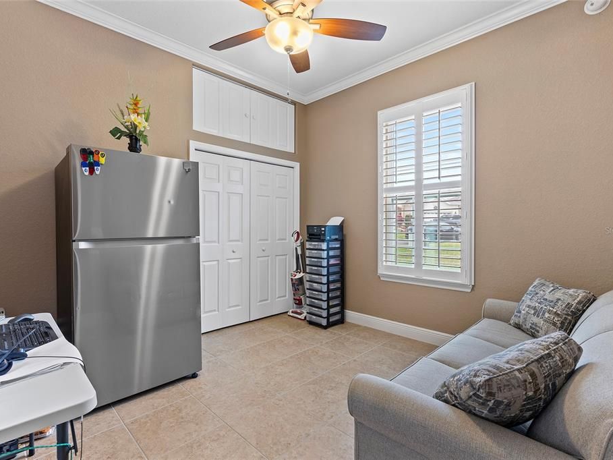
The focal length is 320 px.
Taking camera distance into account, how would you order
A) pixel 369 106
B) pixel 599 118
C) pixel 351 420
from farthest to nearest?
pixel 369 106 → pixel 599 118 → pixel 351 420

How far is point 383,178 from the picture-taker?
3.51 metres

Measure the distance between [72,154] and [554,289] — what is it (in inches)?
125

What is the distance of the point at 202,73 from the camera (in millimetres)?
3345

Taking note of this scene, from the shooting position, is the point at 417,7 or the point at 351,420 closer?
the point at 351,420

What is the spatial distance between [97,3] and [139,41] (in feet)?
1.36

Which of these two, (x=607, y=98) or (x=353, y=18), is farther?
(x=353, y=18)

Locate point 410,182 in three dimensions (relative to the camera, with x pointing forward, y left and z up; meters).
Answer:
(3.31, -1.05, 0.48)

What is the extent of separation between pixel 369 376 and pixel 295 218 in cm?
321

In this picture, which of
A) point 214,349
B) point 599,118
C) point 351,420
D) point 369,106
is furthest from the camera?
point 369,106

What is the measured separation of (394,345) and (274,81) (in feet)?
10.7

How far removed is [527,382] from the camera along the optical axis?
0.94 meters

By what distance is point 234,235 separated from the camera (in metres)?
3.68

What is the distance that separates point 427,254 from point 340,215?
1.18 meters

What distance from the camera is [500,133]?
2.77 metres

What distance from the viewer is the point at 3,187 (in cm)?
223

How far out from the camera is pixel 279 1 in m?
2.27

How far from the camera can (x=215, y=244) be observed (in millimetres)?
3504

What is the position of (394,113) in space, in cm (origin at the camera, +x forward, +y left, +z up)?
(343, -92, 122)

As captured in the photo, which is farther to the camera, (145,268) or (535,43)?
(535,43)

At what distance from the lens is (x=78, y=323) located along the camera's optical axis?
193 centimetres

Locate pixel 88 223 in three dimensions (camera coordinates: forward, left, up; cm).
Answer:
(197, 136, 4)

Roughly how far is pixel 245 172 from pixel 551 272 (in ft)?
10.0
